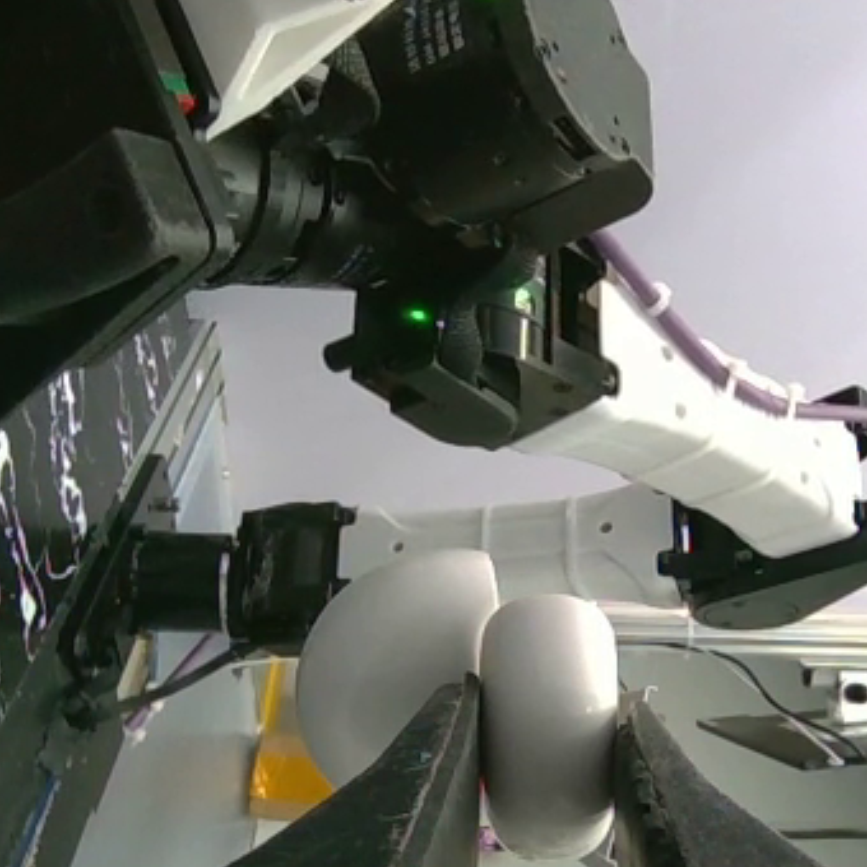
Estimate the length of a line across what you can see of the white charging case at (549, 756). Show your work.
Actual span ≈ 3.8 cm
Edges: (549, 595), (549, 858)
Span in pixels = 858 - 595 = 263 px
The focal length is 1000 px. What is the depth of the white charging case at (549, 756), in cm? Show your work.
Distance from the camera = focal length * actual span / span in pixels = 1000 * 3.8 / 263 = 14.4 cm
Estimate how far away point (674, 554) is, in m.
0.524
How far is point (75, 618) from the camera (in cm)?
52.4
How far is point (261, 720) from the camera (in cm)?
109.1
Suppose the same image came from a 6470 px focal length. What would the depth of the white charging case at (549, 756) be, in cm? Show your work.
Distance from the camera = focal length * actual span / span in pixels = 6470 * 3.8 / 263 = 93.5 cm
